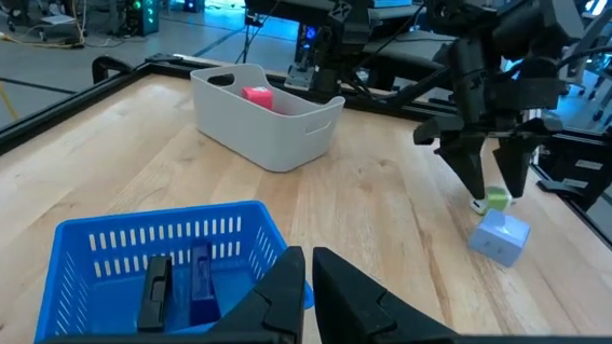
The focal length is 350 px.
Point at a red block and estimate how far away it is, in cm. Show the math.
Position in the image: (258, 92)
Opposite edges: (243, 88), (272, 101)
Span in pixels = √((272 − 243)² + (101 − 88)²) = 32 px
Actual span ≈ 4.8 cm
Distance = focal length × actual span / span in pixels = 350 × 4.8 / 32 = 52.5 cm
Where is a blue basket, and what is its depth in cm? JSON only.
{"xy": [105, 246], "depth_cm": 26.4}
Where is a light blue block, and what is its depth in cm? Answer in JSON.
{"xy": [499, 237], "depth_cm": 35.6}
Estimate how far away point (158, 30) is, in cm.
473.6
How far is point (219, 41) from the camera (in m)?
4.685
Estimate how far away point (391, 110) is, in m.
0.705
